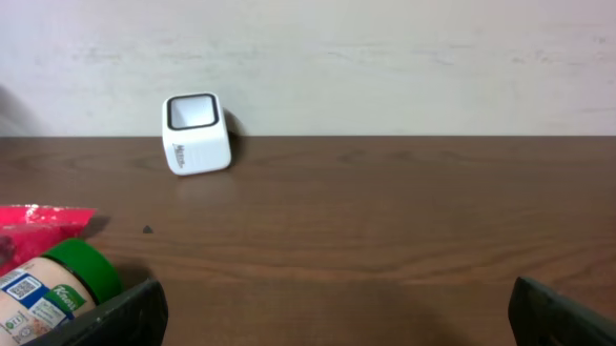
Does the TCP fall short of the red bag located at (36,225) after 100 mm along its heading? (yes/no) Yes.
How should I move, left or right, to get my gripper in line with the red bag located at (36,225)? Left.
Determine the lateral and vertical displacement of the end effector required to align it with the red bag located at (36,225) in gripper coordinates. 301 mm left and 107 mm down.
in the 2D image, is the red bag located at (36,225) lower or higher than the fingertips Higher.
